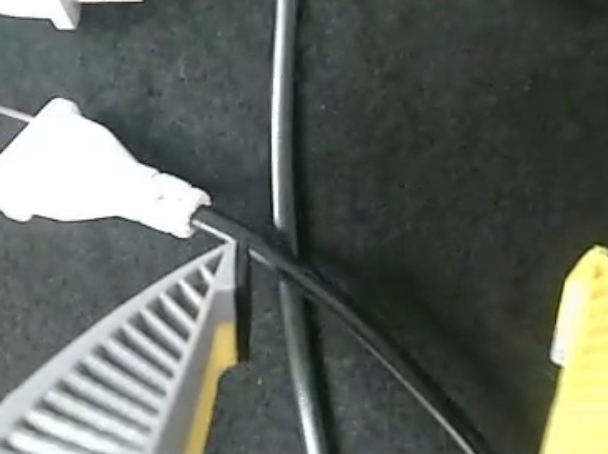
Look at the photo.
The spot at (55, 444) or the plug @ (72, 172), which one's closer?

Of the plug @ (72, 172) and the spot at (55, 444), the camera is closer to the spot at (55, 444).

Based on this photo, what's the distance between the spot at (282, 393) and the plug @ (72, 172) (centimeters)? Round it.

Measured point to point, the spot at (282, 393) and the plug @ (72, 172) are 6 cm apart.

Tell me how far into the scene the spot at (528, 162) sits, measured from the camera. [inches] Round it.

Measured from the camera, the spot at (528, 162) is 5 in away.

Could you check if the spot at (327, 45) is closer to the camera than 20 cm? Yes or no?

Yes.

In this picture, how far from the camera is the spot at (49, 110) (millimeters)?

The estimated depth of the spot at (49, 110) from the camera is 145 mm.

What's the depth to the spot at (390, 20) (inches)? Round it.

The distance from the camera to the spot at (390, 20) is 5 in.

